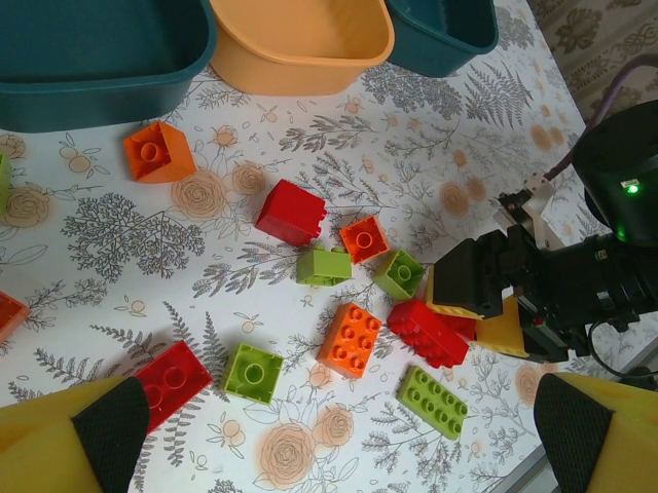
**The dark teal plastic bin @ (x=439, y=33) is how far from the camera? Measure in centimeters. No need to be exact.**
38

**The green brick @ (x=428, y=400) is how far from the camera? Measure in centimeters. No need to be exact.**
32

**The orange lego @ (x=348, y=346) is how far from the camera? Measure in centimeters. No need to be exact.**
30

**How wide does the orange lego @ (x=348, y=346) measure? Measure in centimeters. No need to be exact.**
3

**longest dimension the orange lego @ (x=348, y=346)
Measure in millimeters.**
49

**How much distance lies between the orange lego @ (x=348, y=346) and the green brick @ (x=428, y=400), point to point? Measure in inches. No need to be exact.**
3

